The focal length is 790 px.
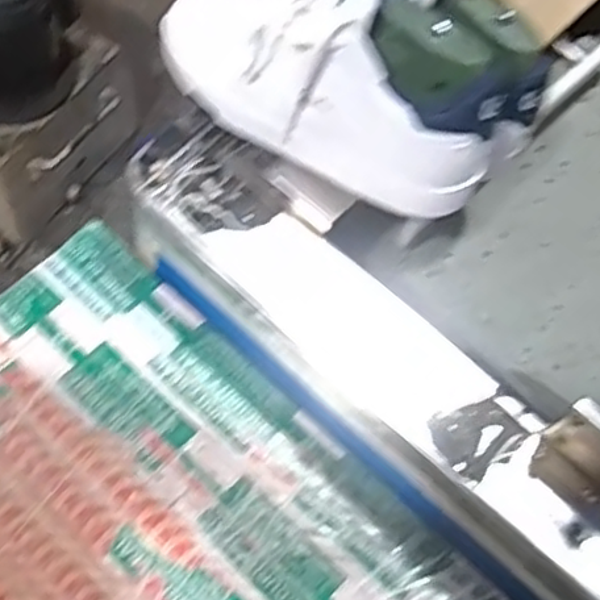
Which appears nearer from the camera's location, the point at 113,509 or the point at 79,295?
the point at 113,509

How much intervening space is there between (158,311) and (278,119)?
0.589 ft

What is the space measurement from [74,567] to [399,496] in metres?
0.255

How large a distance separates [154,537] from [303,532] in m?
0.113

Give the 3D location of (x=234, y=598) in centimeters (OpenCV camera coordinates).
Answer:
(-4.7, 22.0, 56.2)

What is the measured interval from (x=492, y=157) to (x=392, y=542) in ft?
0.953

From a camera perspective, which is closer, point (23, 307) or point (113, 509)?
point (113, 509)

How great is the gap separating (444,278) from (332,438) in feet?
0.570

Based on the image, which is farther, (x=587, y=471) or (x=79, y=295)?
(x=79, y=295)

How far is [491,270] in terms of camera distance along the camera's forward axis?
71.6 centimetres

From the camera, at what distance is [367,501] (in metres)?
0.612

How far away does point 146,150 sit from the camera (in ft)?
2.090

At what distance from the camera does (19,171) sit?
124.4 centimetres

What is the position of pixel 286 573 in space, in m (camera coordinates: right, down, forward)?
(-0.010, 0.205, 0.577)

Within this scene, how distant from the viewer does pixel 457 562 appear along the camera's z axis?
1.984 ft

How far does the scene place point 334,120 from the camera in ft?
1.937

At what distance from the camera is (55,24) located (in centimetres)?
119.3

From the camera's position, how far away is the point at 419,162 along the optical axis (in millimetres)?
576

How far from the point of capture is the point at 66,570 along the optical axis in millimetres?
547

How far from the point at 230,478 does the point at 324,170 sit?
0.244 meters

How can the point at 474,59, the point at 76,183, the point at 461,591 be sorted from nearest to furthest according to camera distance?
the point at 474,59 < the point at 461,591 < the point at 76,183

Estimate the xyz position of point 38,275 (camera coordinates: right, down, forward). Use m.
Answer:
(-0.222, -0.021, 0.651)

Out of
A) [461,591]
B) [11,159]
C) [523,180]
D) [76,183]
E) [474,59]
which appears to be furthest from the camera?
[76,183]
